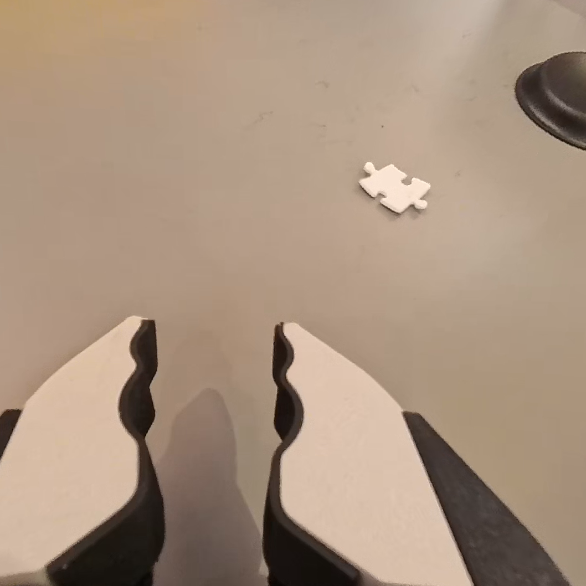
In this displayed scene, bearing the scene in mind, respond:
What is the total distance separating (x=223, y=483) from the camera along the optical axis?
0.507 feet

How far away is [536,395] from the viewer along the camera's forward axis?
0.207 m

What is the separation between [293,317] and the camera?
205mm

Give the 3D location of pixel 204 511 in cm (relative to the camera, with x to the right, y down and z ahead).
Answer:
(-3.2, 7.9, 14.7)

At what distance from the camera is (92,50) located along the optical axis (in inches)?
11.35

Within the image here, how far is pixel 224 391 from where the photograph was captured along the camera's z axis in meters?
0.176

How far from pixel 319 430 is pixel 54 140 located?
23.1cm

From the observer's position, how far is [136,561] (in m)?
0.063

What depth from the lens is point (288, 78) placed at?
30.8cm

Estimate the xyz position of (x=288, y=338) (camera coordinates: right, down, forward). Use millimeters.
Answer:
(-2, 13, 118)

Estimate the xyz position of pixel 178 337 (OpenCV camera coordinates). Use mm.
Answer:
(-51, 20, 186)

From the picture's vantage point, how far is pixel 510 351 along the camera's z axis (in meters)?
0.218

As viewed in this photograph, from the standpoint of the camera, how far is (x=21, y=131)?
0.237 meters
